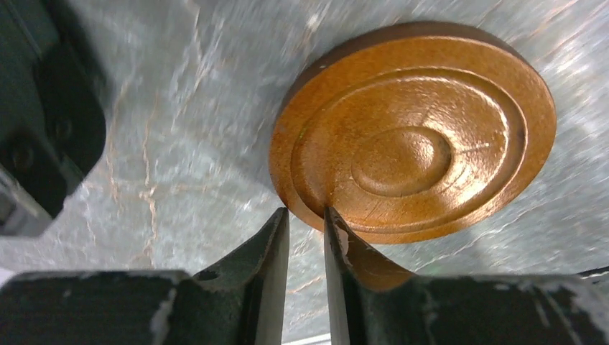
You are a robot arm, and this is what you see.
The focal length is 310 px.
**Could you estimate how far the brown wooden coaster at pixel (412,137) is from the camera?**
Approx. 12 centimetres.

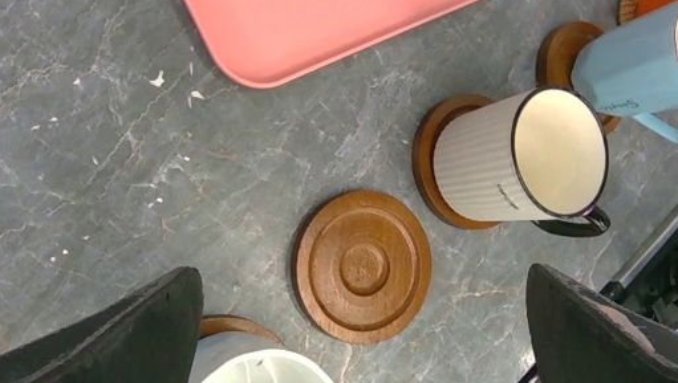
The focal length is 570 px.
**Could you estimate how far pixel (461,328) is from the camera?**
Approx. 45 centimetres.

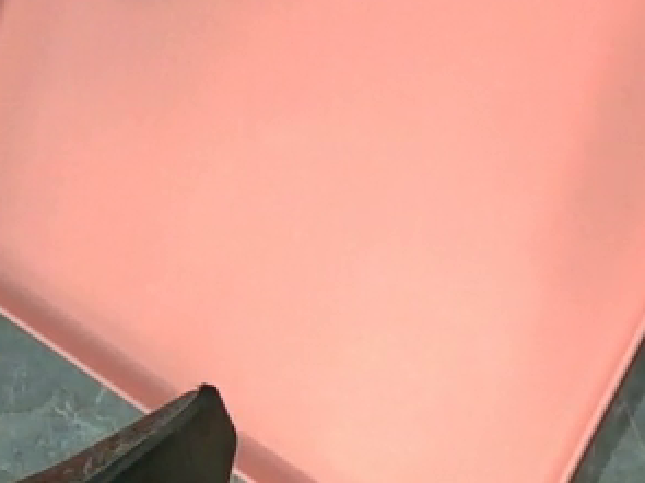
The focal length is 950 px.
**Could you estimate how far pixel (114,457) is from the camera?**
Approx. 11 centimetres.

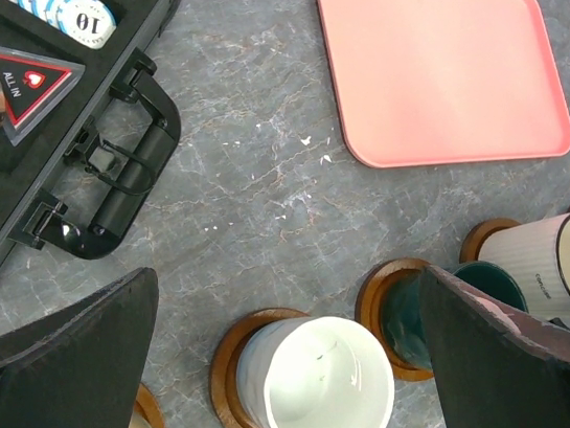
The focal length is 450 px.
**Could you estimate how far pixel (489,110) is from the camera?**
Approx. 50 centimetres.

